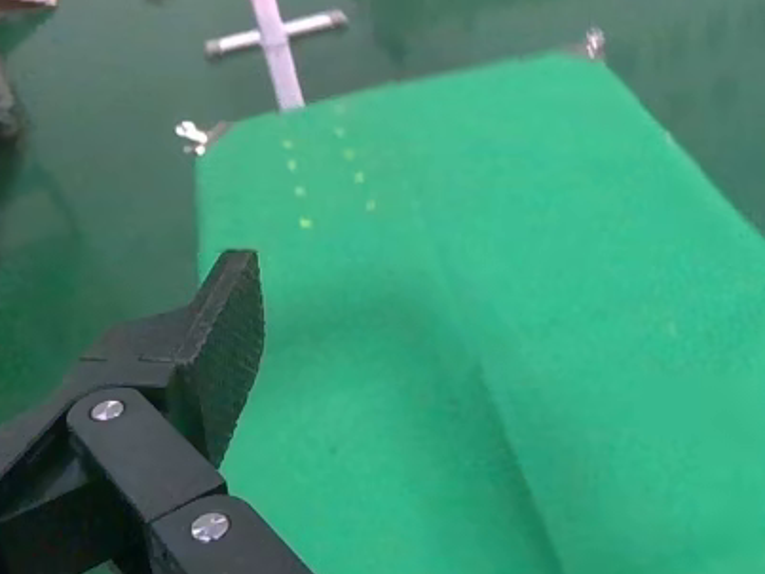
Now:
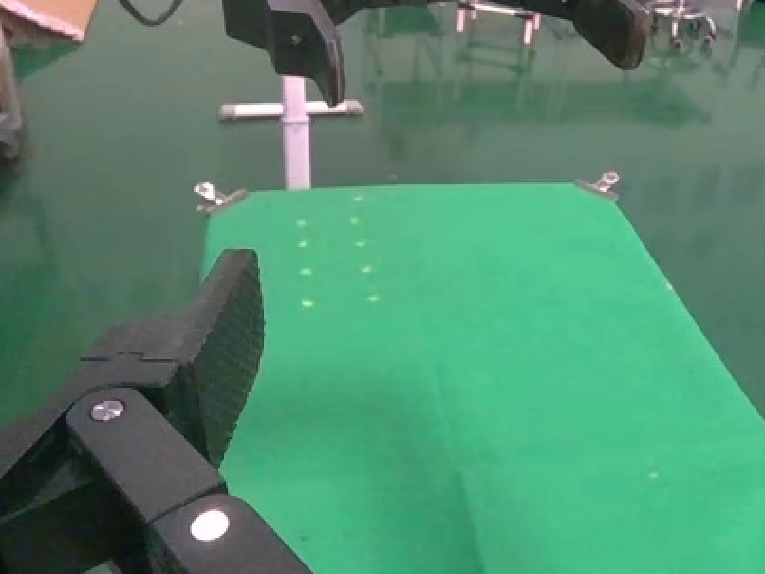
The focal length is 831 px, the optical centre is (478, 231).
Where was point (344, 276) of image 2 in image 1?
[338, 189]
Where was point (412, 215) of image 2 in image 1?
[399, 115]
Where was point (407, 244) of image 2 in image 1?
[397, 144]
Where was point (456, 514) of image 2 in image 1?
[480, 403]
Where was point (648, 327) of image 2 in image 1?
[654, 184]
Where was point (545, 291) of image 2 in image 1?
[544, 166]
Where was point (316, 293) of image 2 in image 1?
[312, 212]
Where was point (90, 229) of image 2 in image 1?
[103, 191]
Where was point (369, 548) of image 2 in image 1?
[398, 451]
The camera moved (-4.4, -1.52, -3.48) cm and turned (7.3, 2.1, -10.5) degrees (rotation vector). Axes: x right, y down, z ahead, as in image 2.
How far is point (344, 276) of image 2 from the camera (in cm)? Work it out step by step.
Match in image 1: (338, 189)
Lens distortion: small
Without the rotation = (338, 189) rotated by (-7.3, -2.1, 10.5) degrees = (307, 267)
Shift in x = 307 - 344 = -37 px
Pixels from centre = 307 - 478 = -171 px
Depth = (focal length * move right - pixels from centre * move ahead) / shift = (831 * (-4.4) - (-171) * (-3.48)) / (-37) = (-3656.4 - 595.08) / (-37) = -4251.48 / (-37) = 114.9 cm
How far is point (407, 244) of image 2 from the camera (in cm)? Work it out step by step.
Match in image 1: (397, 144)
Lens distortion: small
Without the rotation = (397, 144) rotated by (-7.3, -2.1, 10.5) degrees = (374, 233)
Shift in x = 374 - 407 = -33 px
Pixels from centre = 374 - 478 = -104 px
Depth = (focal length * move right - pixels from centre * move ahead) / shift = (831 * (-4.4) - (-104) * (-3.48)) / (-33) = (-3656.4 - 361.92) / (-33) = -4018.32 / (-33) = 121.8 cm
